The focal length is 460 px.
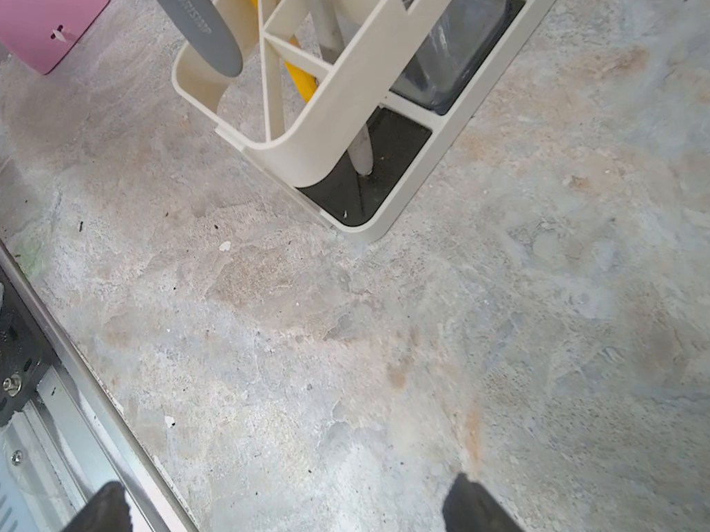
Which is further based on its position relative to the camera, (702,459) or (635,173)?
(635,173)

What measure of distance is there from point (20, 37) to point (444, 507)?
52.9cm

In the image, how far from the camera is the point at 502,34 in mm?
260

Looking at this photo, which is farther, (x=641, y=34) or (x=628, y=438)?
(x=641, y=34)

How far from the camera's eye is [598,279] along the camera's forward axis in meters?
0.230

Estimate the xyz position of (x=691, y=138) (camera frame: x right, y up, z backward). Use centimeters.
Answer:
(14.8, 5.5, -23.1)

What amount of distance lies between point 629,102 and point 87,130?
41.2 cm

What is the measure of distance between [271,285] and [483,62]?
0.553ft

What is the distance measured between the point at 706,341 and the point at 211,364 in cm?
24.9

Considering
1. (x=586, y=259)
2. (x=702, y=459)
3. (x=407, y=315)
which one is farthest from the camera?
(x=407, y=315)

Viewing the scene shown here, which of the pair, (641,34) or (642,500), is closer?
(642,500)

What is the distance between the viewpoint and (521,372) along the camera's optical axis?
9.15 inches

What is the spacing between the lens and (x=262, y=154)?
6.75 inches

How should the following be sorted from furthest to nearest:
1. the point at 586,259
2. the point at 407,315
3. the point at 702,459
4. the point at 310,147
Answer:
1. the point at 407,315
2. the point at 586,259
3. the point at 702,459
4. the point at 310,147

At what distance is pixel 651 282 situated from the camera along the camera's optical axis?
0.733 ft

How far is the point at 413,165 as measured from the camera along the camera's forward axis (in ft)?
0.832

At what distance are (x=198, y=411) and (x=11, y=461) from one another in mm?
177

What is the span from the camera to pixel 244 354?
0.286 metres

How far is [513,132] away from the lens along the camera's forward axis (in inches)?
10.16

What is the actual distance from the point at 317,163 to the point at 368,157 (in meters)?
0.073

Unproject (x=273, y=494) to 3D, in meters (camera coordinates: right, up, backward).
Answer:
(-0.048, -0.117, -0.260)

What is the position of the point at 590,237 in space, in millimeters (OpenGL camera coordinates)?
(107, 13, -235)

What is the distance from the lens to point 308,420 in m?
0.262
